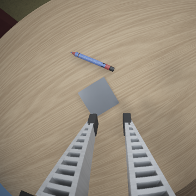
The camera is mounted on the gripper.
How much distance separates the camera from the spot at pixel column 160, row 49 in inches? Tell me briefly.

The depth of the spot at pixel column 160, row 49 is 8.6 inches.

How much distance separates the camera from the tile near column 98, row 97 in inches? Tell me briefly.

The depth of the tile near column 98, row 97 is 9.0 inches.

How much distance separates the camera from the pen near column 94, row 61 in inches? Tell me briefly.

The depth of the pen near column 94, row 61 is 8.6 inches.

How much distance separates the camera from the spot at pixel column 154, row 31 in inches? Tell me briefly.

The depth of the spot at pixel column 154, row 31 is 8.4 inches.

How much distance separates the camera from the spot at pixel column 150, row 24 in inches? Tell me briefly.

The depth of the spot at pixel column 150, row 24 is 8.4 inches.

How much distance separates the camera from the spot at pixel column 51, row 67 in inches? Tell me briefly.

The depth of the spot at pixel column 51, row 67 is 9.1 inches.

